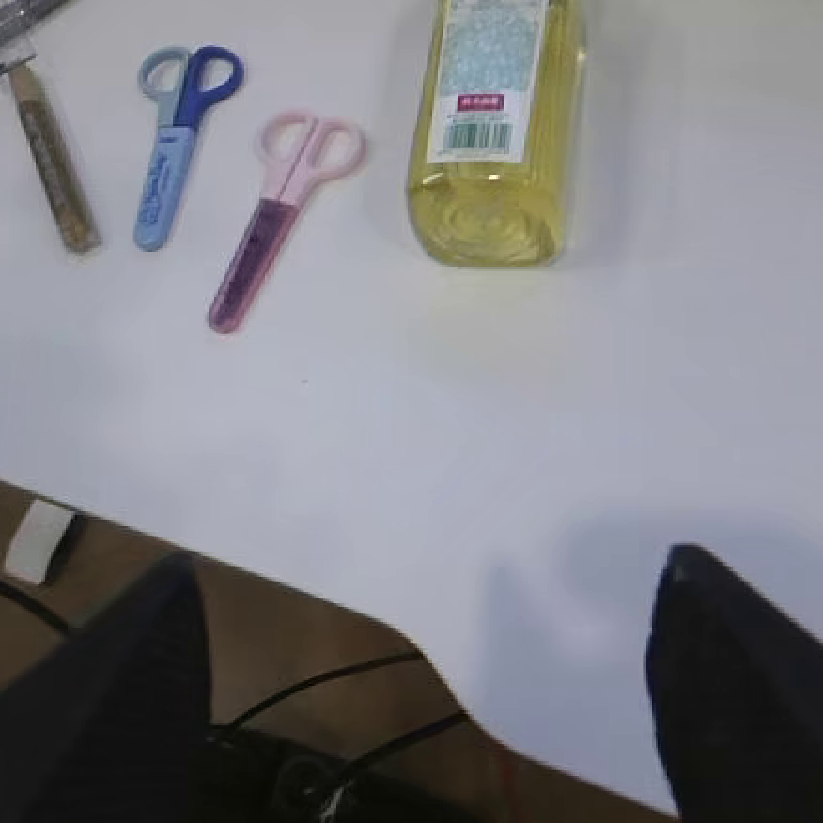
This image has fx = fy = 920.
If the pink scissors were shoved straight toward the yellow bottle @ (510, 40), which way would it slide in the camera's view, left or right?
Right
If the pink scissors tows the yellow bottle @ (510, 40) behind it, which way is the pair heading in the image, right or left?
Left
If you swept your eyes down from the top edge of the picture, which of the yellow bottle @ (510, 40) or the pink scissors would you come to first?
The yellow bottle
